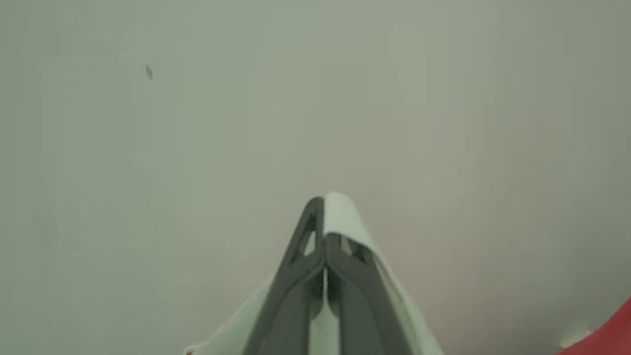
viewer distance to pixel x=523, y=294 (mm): 526
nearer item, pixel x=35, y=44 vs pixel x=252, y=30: pixel x=35, y=44
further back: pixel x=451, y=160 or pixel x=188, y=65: pixel x=451, y=160
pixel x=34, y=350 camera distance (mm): 288
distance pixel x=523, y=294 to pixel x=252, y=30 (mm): 510
